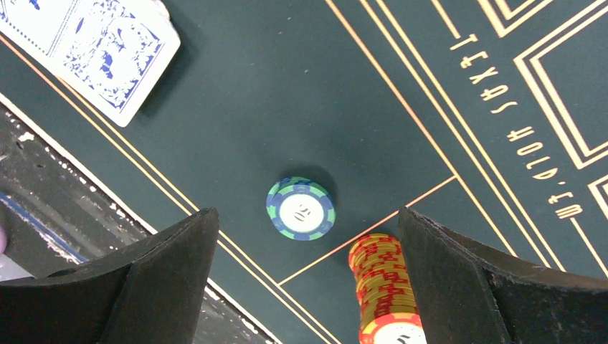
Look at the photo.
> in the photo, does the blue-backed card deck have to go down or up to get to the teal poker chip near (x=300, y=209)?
down
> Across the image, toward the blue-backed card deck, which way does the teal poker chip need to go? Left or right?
left
